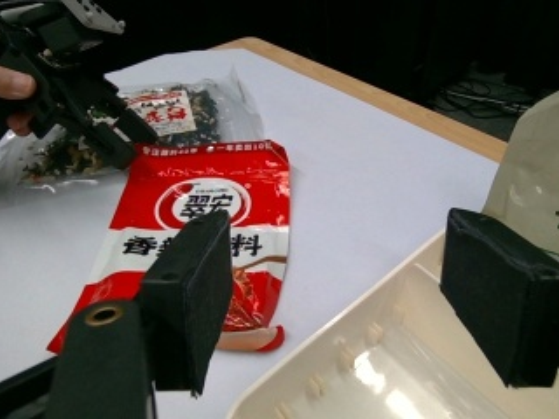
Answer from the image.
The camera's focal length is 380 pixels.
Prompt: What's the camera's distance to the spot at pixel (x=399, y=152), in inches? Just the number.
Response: 15.8

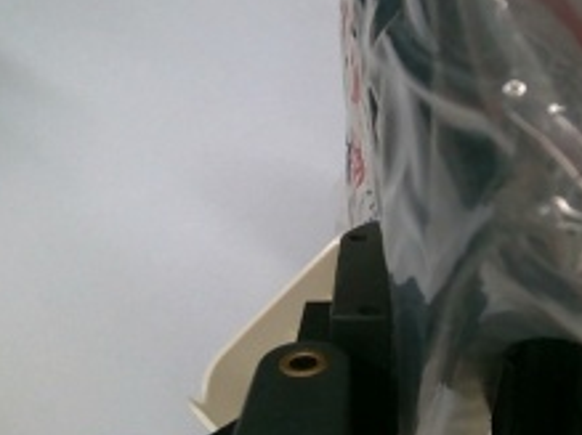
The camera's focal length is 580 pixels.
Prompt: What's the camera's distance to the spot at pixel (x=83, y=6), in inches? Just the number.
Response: 20.6

